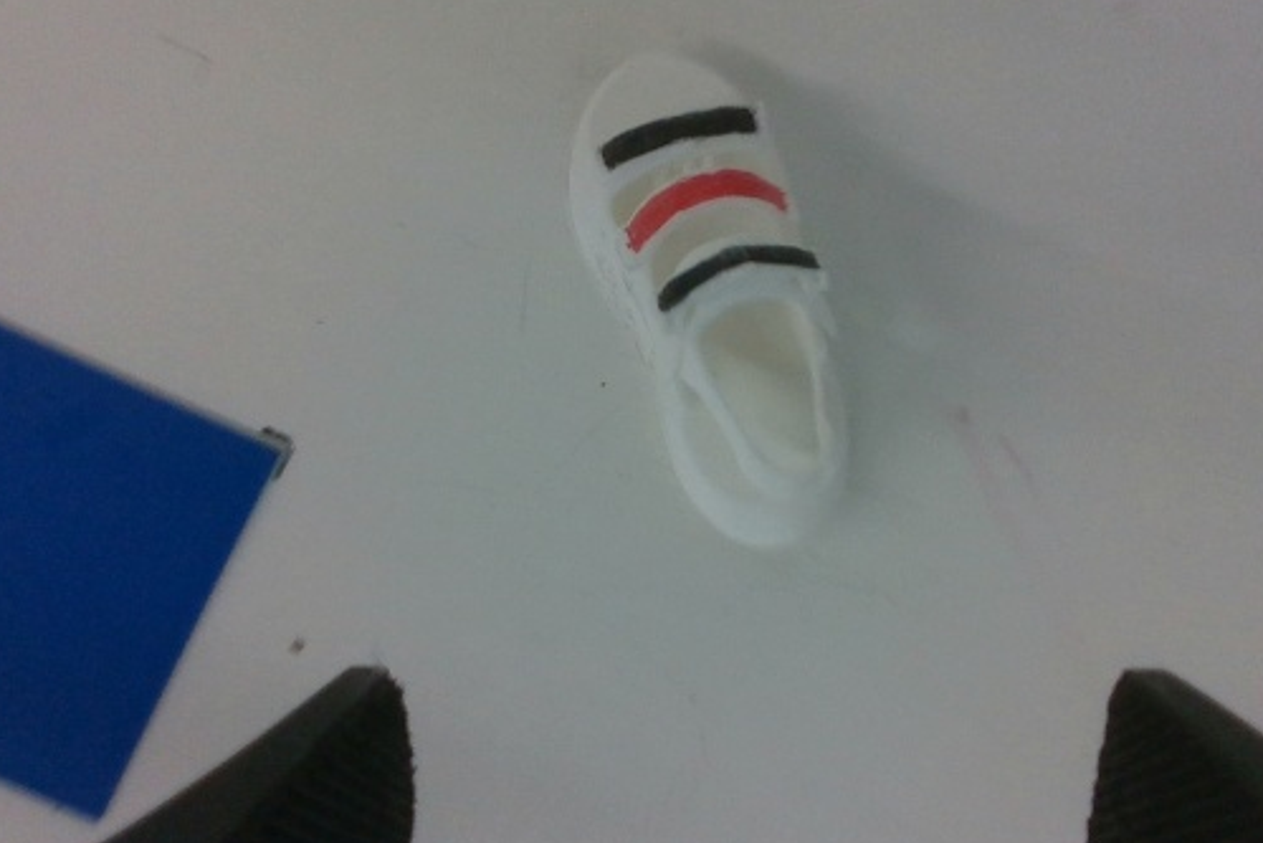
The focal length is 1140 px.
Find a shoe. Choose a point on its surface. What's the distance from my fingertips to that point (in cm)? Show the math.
Where the fingertips would meet: at (749, 757), depth: about 11.9 cm
Shoe: at (717, 289), depth: about 28.0 cm
Forward = object depth - fingertip depth = 28.0 - 11.9 = 16.1 cm
Right of the fingertips: about 0.2 cm
Down from the fingertips: about -7.1 cm
Straight-line distance = sqrt(forward^2 + right^2 + down^2) = sqrt(16.1^2 + 0.2^2 + (-7.1)^2) = 17.6 cm
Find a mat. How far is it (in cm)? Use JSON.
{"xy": [39, 570], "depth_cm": 29.6}
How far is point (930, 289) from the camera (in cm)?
32.9
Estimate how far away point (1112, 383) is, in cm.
33.1
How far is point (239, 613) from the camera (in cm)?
30.0
